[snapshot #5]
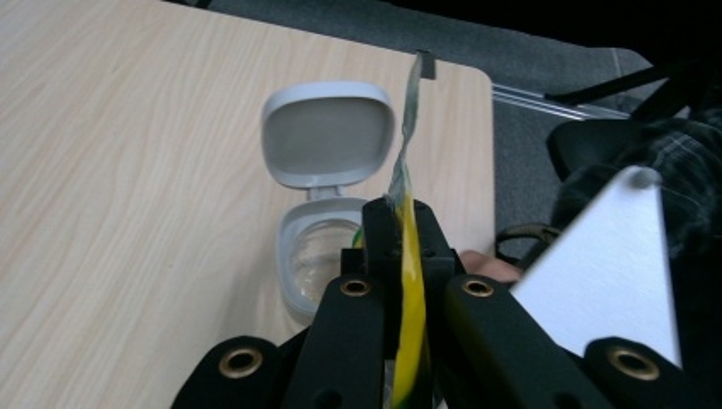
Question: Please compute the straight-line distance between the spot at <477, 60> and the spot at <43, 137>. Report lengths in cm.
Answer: 136.3 cm.

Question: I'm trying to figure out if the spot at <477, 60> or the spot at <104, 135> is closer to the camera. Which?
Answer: The spot at <104, 135>.

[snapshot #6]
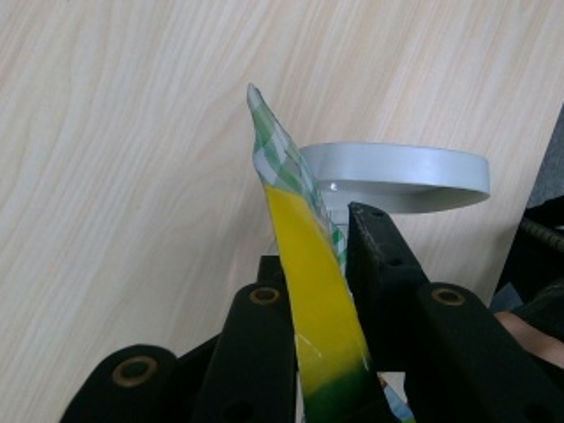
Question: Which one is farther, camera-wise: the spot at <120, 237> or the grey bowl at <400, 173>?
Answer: The spot at <120, 237>.

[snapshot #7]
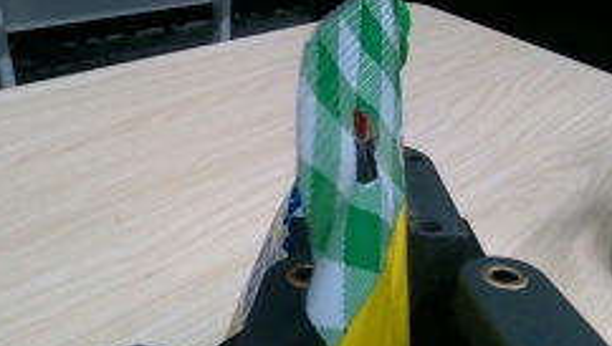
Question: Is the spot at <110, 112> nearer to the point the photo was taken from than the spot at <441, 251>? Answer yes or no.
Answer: No.

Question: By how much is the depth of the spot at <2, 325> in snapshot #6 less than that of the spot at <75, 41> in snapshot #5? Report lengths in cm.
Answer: 14.0 cm.

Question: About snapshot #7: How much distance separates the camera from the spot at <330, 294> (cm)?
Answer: 6.1 cm.

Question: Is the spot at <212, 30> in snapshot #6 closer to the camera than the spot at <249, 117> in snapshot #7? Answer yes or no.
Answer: Yes.

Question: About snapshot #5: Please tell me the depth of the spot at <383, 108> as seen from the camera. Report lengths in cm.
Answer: 19.7 cm.

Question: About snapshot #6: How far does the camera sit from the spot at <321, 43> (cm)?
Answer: 29.3 cm.

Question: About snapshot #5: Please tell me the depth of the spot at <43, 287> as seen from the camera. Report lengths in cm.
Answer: 28.8 cm.

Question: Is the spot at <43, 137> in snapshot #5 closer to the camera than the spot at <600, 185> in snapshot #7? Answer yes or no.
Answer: Yes.

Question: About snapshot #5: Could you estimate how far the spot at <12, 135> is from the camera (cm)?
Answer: 34.8 cm.

